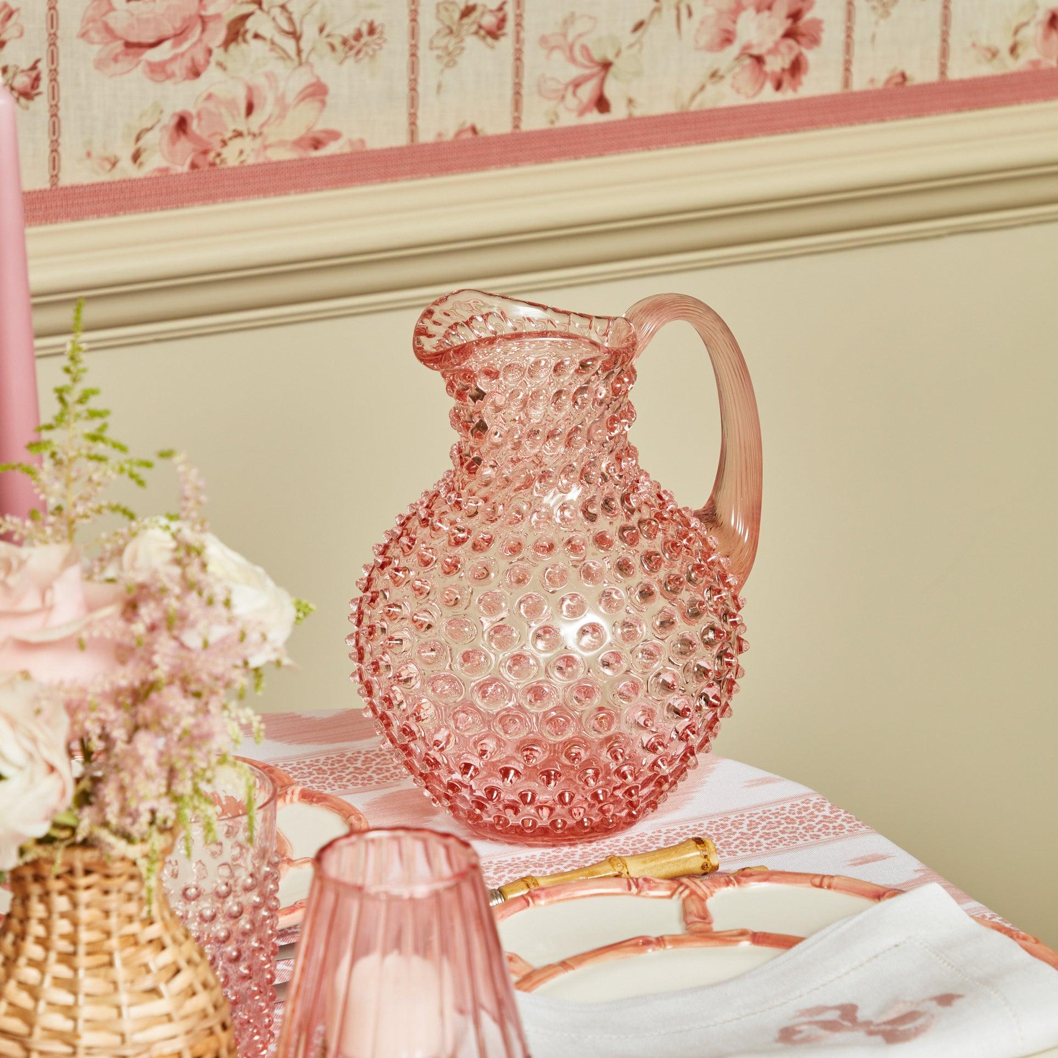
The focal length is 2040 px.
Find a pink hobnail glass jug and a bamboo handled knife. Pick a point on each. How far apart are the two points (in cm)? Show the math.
Pink hobnail glass jug: at (558, 578), depth ≈ 85.9 cm
Bamboo handled knife: at (627, 868), depth ≈ 83.9 cm
Gap in the image plane ≈ 12.2 cm
Depth gap = 85.9 − 83.9 = 2.0 cm
Straight-line distance = √(gap in the image plane² + depth gap²) = √(12.2² + 2.0²) = 12.4 cm
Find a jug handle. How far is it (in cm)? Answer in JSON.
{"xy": [734, 426], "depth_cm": 96.5}
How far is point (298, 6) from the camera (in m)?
1.218
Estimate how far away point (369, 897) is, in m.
0.585
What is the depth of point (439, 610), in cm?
86.0
